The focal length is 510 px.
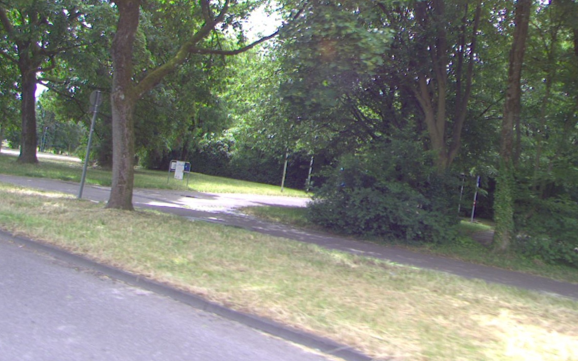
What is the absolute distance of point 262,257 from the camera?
8262 mm

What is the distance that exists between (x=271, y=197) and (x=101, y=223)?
65.5ft

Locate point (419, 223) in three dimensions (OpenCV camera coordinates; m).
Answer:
(3.63, 1.13, 13.84)

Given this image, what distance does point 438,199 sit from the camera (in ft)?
48.3

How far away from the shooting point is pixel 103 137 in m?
30.1

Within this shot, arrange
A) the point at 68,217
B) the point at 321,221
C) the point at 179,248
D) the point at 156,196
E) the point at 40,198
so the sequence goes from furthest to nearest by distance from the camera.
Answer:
the point at 156,196 > the point at 321,221 > the point at 40,198 > the point at 68,217 > the point at 179,248

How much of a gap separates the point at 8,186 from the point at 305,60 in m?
9.76

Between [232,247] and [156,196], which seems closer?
[232,247]

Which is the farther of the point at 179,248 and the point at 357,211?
the point at 357,211

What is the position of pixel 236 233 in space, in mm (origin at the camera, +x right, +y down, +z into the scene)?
(-1075, 1063, 10675)

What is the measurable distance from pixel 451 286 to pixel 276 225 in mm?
7719

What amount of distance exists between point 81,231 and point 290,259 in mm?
3451

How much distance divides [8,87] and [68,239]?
86.4 feet

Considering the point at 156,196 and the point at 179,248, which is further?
the point at 156,196

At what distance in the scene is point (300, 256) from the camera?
9.15 meters

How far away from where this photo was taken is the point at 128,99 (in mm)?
11004

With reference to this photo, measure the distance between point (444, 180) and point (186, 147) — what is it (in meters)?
26.5

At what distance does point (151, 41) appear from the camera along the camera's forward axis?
931 inches

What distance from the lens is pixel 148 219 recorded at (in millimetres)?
10674

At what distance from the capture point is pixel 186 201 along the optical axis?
18475 mm

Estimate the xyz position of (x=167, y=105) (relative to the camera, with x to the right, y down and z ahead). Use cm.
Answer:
(-577, -346, 2459)

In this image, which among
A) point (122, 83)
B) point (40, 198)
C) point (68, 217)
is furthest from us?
point (40, 198)

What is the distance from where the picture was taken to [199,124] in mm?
38543
